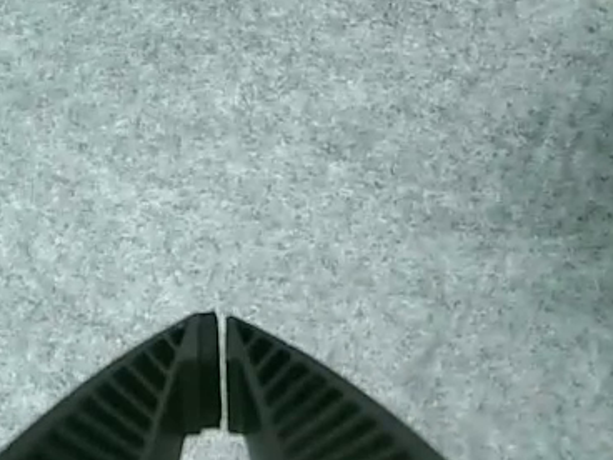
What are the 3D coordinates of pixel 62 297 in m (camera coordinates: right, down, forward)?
(-0.083, 0.023, 0.253)

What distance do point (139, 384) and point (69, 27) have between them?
168mm

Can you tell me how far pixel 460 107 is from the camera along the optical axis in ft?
0.787

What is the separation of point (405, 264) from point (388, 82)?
5.8 cm

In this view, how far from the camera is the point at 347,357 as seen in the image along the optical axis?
9.86 inches

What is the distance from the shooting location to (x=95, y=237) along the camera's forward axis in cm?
25.2

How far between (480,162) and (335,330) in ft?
0.231

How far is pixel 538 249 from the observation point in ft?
0.788

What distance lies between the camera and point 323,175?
24.6 centimetres

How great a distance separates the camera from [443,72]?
0.240 meters

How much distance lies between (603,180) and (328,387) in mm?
159

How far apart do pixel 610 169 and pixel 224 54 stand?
0.125 metres

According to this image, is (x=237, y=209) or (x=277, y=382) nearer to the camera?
(x=277, y=382)

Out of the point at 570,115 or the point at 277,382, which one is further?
the point at 570,115

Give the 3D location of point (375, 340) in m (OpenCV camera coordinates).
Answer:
(0.022, 0.036, 0.248)

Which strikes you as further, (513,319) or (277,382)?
(513,319)

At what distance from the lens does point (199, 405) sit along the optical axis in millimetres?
121

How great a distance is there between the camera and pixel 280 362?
12.0 cm

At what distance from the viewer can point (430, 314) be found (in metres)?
0.245

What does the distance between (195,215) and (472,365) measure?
0.330ft

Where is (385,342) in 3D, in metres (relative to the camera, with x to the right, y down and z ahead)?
(0.025, 0.036, 0.248)
